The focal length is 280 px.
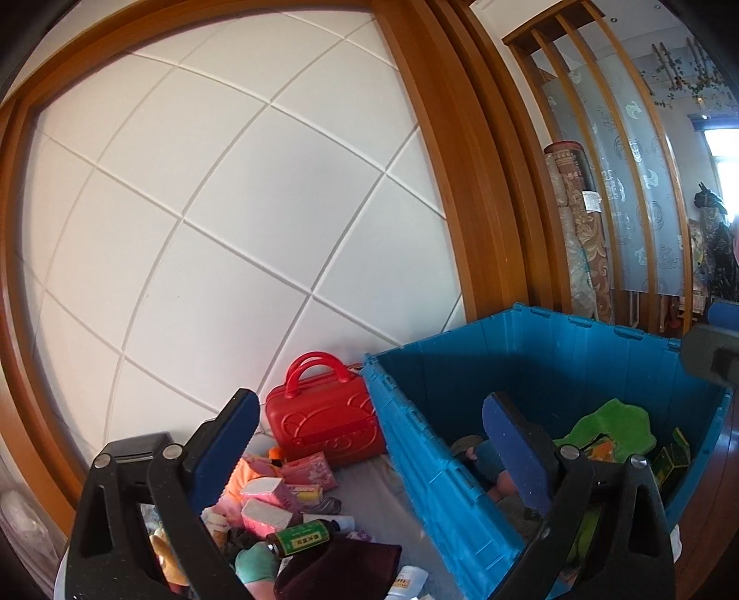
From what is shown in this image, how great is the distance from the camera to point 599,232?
2.848 feet

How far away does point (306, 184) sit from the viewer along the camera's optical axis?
69.7 centimetres

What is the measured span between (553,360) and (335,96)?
0.93 metres

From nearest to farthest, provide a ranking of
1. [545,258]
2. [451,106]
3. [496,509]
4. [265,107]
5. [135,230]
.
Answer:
[496,509] → [135,230] → [265,107] → [451,106] → [545,258]

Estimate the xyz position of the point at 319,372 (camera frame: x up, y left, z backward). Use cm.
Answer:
(-15.5, 12.6, -71.1)

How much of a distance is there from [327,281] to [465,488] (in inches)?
24.87

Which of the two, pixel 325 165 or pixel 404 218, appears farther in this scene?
pixel 404 218

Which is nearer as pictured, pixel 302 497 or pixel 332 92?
pixel 302 497

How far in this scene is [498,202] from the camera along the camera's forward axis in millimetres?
728

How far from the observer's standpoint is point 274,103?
62.6 cm

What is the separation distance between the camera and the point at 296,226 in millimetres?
703

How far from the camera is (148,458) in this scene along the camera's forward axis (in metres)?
0.50

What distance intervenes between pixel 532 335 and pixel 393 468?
44.8 cm

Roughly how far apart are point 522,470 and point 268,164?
0.80 metres

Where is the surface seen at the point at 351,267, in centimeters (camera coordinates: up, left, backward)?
(12.2, 4.6, -76.4)

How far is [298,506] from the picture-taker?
1.452 ft

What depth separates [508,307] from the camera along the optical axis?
0.80m

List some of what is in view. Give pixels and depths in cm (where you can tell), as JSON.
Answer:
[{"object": "red toy suitcase", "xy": [323, 415], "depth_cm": 60.6}, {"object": "maroon cloth", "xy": [342, 567]}, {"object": "green label", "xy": [300, 537], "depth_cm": 33.9}, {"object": "blue plastic crate", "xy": [415, 443], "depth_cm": 29.4}]
